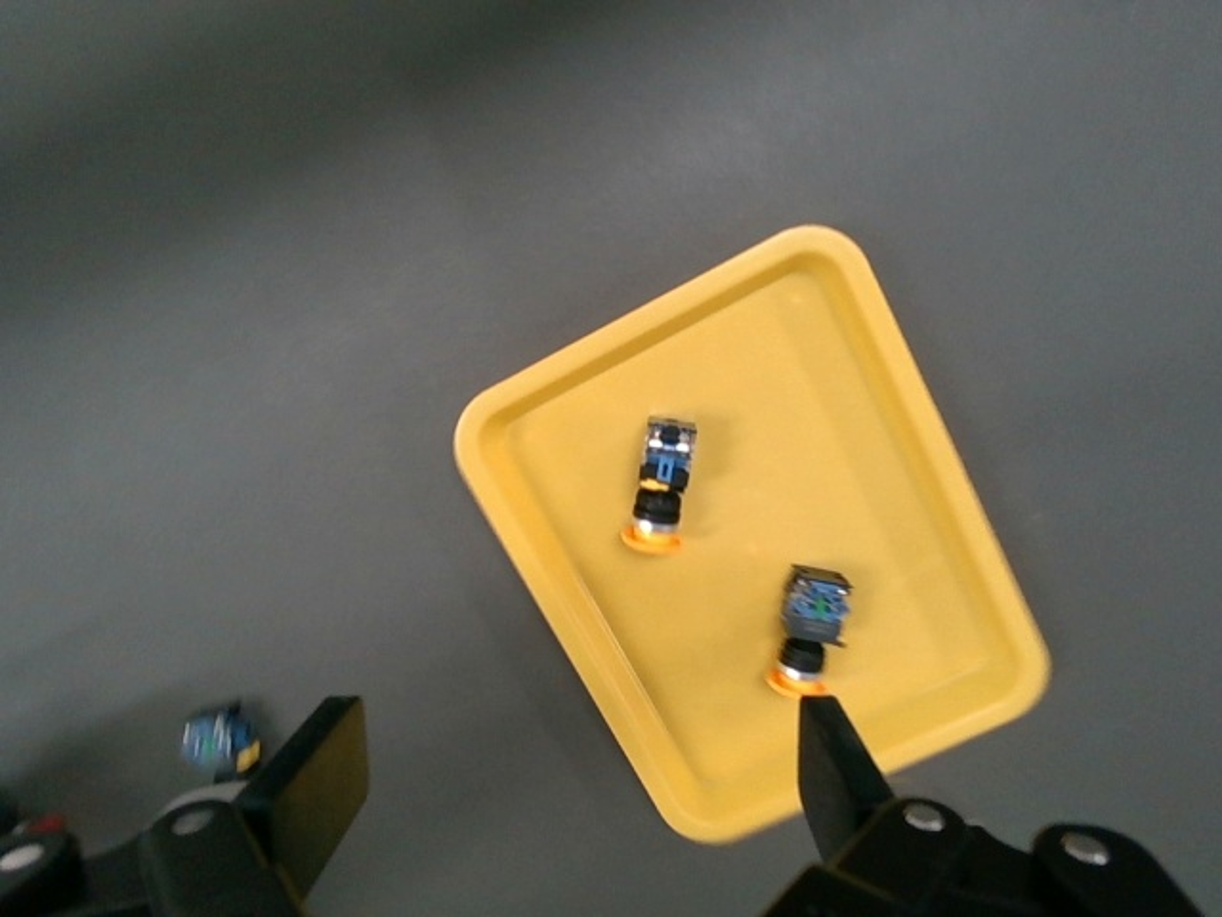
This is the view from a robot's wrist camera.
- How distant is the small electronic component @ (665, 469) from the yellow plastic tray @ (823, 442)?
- The distance from the yellow plastic tray @ (823, 442) to the small electronic component @ (665, 469) is 10.7 cm.
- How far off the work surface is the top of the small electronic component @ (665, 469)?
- The top of the small electronic component @ (665, 469) is 4.3 cm above the work surface.
